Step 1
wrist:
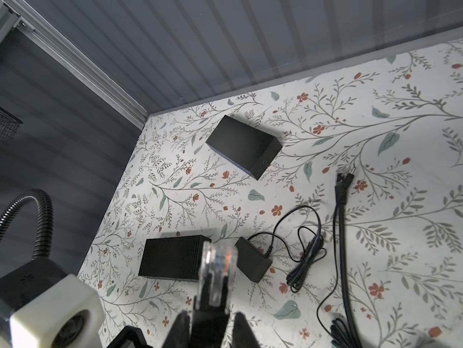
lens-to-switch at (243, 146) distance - 38.8 cm
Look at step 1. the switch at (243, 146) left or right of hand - right
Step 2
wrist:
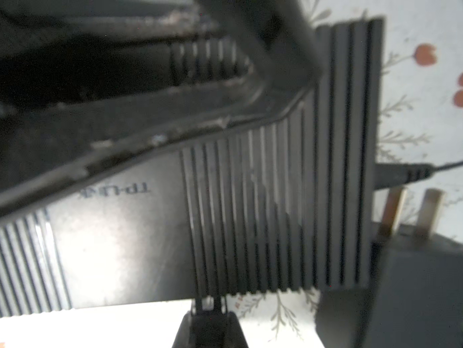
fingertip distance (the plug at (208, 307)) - 1.3 cm
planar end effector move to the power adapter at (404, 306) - right by 6.0 cm and up by 2.9 cm
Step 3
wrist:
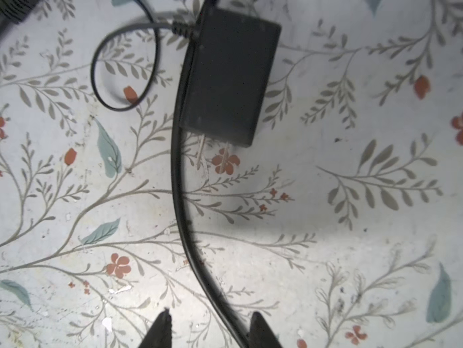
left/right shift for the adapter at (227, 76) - right by 0.9 cm
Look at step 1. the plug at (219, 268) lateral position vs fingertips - right by 0.4 cm
